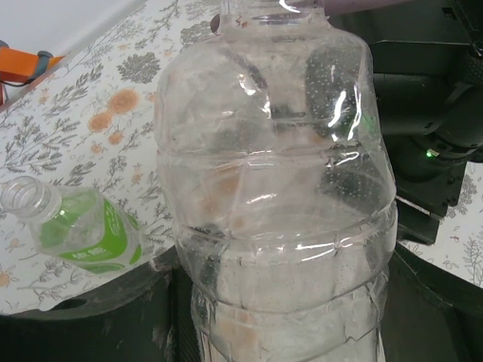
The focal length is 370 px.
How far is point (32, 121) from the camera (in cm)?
49.8
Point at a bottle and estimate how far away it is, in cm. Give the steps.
Position in the image: (75, 224)
Opposite edges: (59, 256), (85, 187)
Size in the image = sqrt((85 - 59)**2 + (256 - 187)**2) = 74 px
Physical size ~ 6.2 cm
Distance = focal length * physical size / size in the image = 370 * 6.2 / 74 = 31.0 cm
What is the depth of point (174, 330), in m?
0.097
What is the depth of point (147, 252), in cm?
40.7
